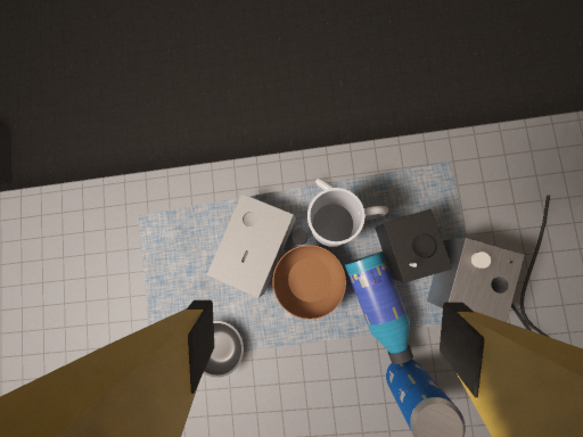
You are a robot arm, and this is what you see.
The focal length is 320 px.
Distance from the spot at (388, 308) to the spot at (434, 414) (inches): 5 inches
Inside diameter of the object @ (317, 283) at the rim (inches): 4 inches
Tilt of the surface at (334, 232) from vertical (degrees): 90 deg
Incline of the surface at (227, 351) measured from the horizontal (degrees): 1 deg
